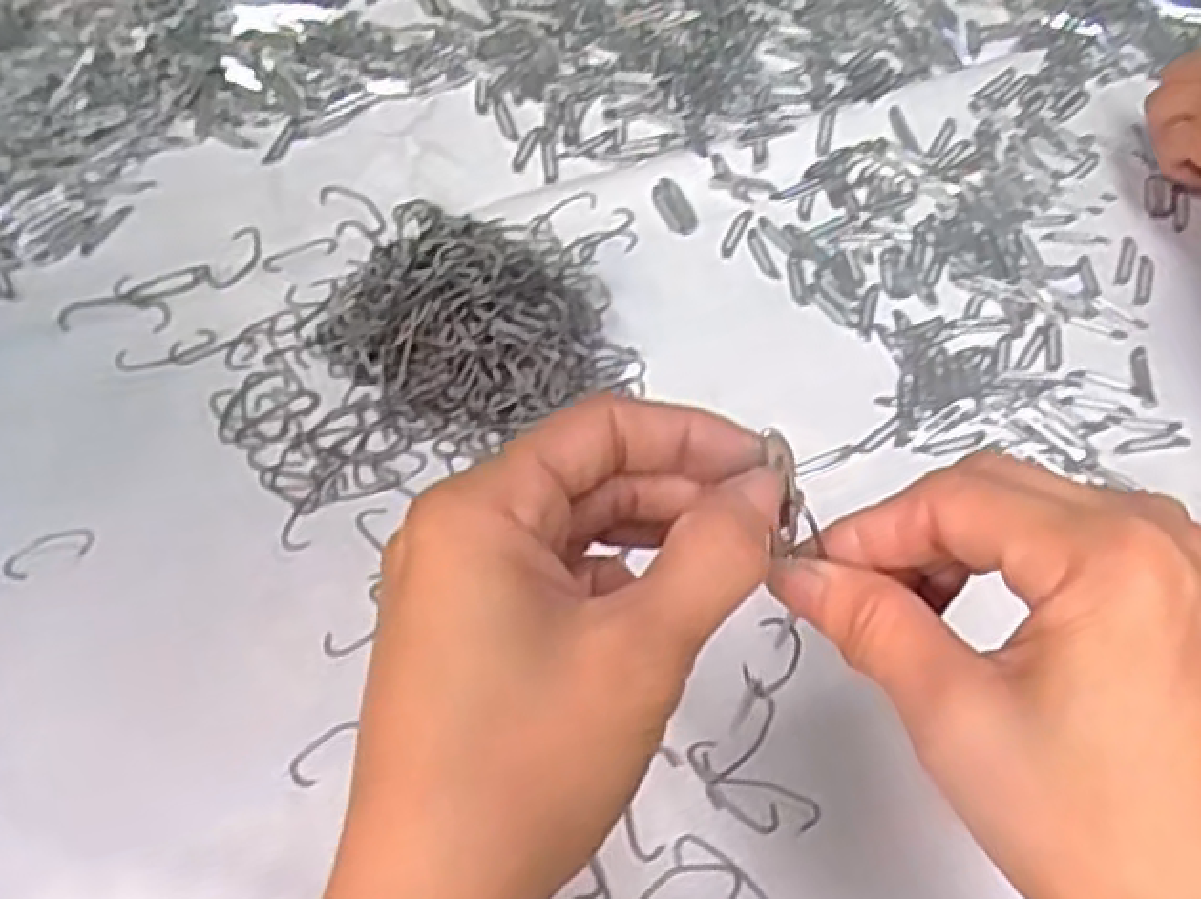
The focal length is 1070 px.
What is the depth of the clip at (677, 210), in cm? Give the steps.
Edge pixels: (657, 180), (690, 234)
Real size ≈ 3.1 cm
Size in pixels = √((690 − 657)² + (234 − 180)²) = 63 px
Depth = focal length × real size / size in pixels = 1070 × 3.1 / 63 = 52.7 cm
